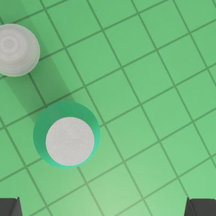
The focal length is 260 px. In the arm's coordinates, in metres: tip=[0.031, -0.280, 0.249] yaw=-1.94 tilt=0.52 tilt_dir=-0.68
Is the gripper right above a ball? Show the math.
Ball: pixel (12, 49)
Going straight down, the gripper lands at: (75, 151)
Gap right in the image ~ -0.067 m
Gap up in the image ~ 0.110 m
Image right, in the arm's axes = (cos(yaw), sin(yaw)) = (cos(-1.94), sin(-1.94)) = (-0.361, -0.933)
Image up, in the arm's axes = (-sin(yaw), cos(yaw)) = (0.933, -0.361)
Move = gap right * image right + gap up * image up = -0.067 * (-0.361, -0.933) + 0.110 * (0.933, -0.361) = (0.127, 0.023) m
Goal = tip + move = (0.031, -0.280) + (0.127, 0.023) = (0.158, -0.257) m
Distance to move = sqrt(0.127**2 + 0.023**2) = 0.129 m
Lined up (within 0.02 m)? 0.129 >= 0.02, so no
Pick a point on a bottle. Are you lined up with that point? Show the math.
Bottle: pixel (66, 135)
Going straight down, the gripper lands at: (75, 151)
Gap right in the image ~ -0.017 m
Gap up in the image ~ 0.034 m
Image right, in the arm's axes = (cos(yaw), sin(yaw)) = (cos(-1.94), sin(-1.94)) = (-0.361, -0.933)
Image up, in the arm's axes = (-sin(yaw), cos(yaw)) = (0.933, -0.361)
Move = gap right * image right + gap up * image up = -0.017 * (-0.361, -0.933) + 0.034 * (0.933, -0.361) = (0.038, 0.004) m
Goal = tip + move = (0.031, -0.280) + (0.038, 0.004) = (0.069, -0.276) m
Distance to move = sqrt(0.038**2 + 0.004**2) = 0.038 m
Lined up (within 0.02 m)? 0.038 >= 0.02, so no
